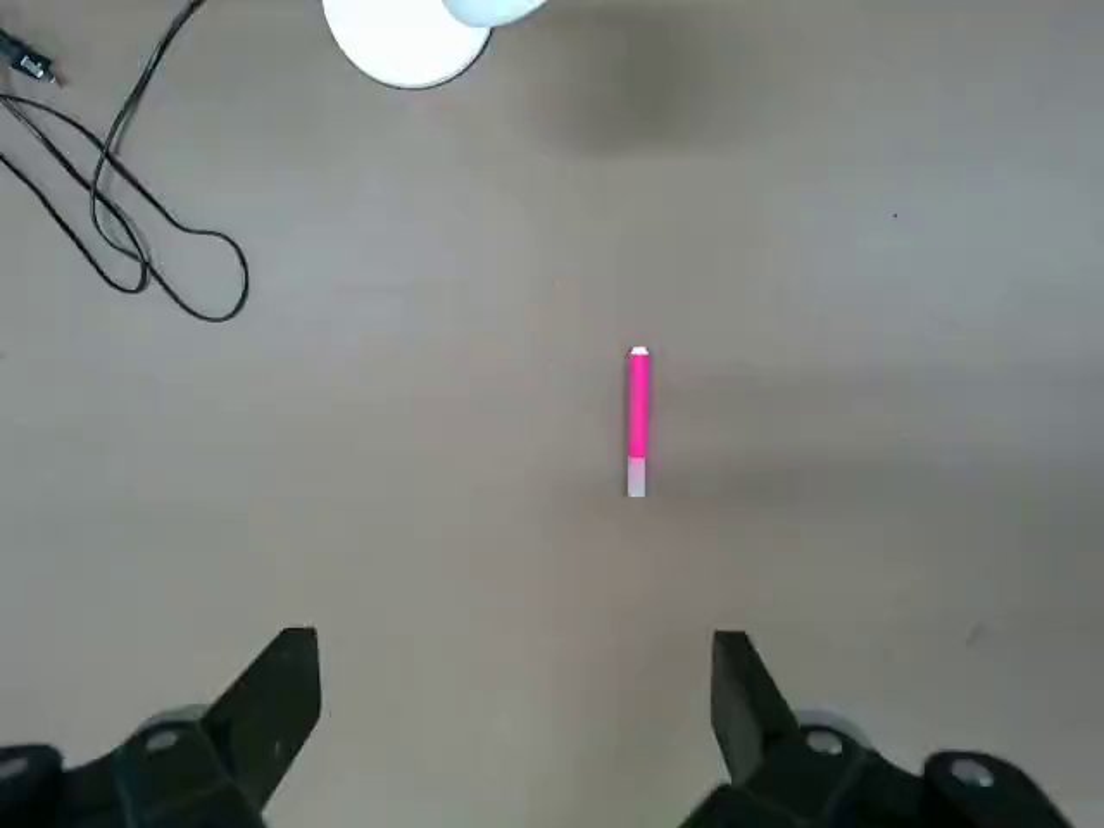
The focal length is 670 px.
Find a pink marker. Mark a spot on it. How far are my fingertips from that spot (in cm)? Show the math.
Where the fingertips would meet: pixel (519, 640), depth ≈ 15.6 cm
Pink marker: pixel (639, 357), depth ≈ 57.8 cm
Forward = object depth - fingertip depth = 57.8 - 15.6 = 42.2 cm
Right of the fingertips ≈ 8.1 cm
Down from the fingertips ≈ -10.7 cm
Total distance = √(forward² + right² + down²) = √(42.2² + 8.1² + (-10.7)²) = 44.3 cm
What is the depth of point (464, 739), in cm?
64.5
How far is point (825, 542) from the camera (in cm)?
61.4
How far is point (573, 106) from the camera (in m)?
0.56
